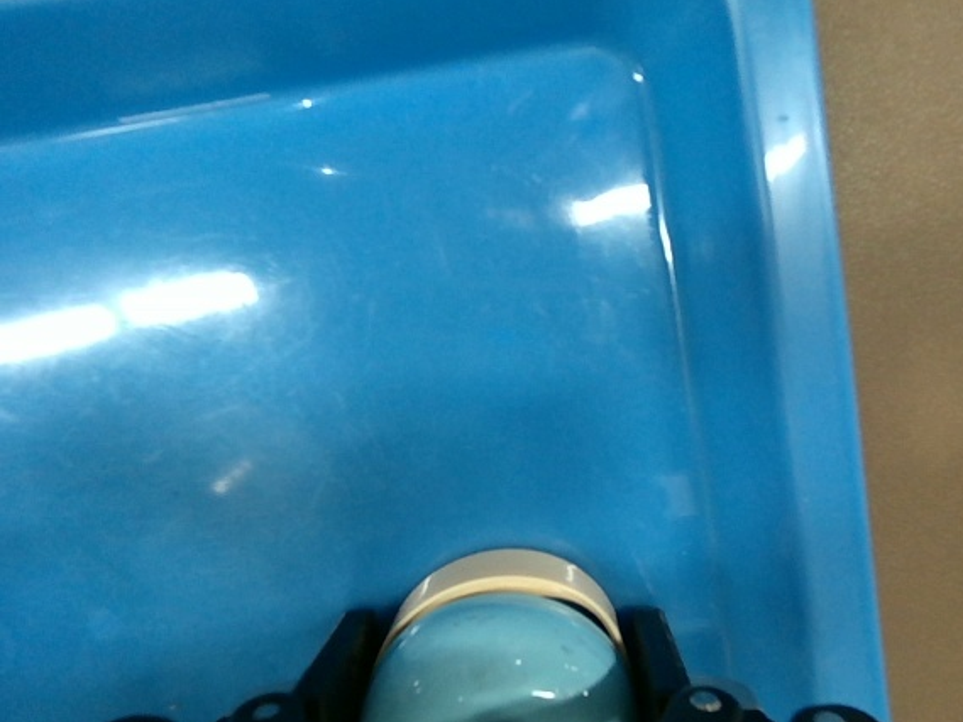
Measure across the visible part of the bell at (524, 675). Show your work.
Physical span ≈ 5.2 cm
Edge pixels: (373, 675), (628, 675)
Span in pixels = 628 - 373 = 255 px
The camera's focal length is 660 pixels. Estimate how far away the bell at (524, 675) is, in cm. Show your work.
Distance = focal length * physical span / span in pixels = 660 * 5.2 / 255 = 13.5 cm
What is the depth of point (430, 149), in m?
0.139
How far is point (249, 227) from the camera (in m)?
0.140
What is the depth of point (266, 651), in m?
0.153
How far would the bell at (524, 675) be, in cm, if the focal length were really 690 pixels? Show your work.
Distance = focal length * physical span / span in pixels = 690 * 5.2 / 255 = 14.1 cm
